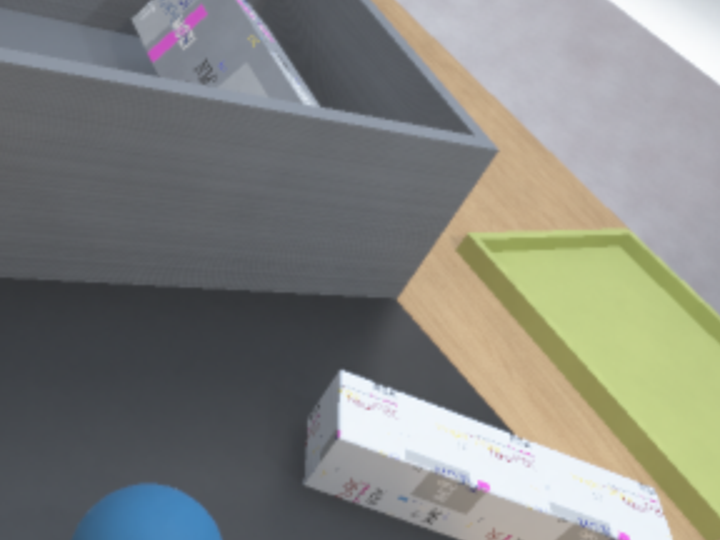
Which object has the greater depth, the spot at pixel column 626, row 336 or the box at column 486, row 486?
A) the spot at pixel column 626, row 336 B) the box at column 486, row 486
A
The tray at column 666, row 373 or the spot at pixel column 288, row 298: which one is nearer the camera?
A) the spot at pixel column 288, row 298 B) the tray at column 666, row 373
A
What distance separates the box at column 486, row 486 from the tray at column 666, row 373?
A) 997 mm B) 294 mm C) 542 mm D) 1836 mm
B
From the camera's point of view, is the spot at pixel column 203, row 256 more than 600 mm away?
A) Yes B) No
B
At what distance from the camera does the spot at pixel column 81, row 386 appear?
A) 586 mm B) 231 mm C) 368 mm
C
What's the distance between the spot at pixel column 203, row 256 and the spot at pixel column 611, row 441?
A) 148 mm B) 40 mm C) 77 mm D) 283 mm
D
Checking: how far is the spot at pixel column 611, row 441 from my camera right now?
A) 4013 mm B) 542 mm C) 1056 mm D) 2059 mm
B
